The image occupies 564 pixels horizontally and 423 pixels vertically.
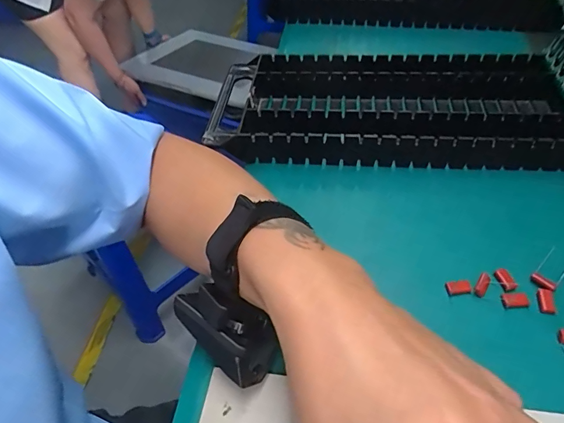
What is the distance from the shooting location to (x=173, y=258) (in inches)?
37.41

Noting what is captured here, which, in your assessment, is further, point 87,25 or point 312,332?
point 87,25

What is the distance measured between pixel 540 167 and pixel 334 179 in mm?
178

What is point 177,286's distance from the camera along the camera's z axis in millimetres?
990

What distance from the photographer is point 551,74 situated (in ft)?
1.255

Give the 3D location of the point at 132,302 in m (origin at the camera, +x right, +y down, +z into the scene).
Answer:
(-0.364, 0.222, 1.009)

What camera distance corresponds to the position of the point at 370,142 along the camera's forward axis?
34.7 cm

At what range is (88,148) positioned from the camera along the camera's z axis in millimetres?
273

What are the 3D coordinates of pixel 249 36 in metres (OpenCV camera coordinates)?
(-0.138, -0.755, 1.770)

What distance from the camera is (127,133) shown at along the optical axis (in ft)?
0.979

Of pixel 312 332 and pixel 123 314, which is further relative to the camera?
pixel 123 314

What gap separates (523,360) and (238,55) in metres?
1.322

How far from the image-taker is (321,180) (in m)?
0.371

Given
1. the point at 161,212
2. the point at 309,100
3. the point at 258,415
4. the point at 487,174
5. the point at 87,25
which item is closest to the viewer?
the point at 258,415

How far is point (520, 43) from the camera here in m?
0.503

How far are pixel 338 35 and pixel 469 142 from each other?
270 millimetres

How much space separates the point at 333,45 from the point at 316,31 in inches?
1.17

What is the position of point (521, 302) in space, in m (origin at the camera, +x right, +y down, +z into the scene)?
(0.161, 0.061, 0.268)

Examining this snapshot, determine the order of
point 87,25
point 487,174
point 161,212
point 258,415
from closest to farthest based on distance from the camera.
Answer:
point 258,415 < point 161,212 < point 487,174 < point 87,25

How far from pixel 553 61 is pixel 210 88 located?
3.244ft

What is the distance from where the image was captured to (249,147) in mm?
376

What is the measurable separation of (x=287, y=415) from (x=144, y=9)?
1416 mm

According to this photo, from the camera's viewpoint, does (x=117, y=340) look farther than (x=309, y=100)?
Yes
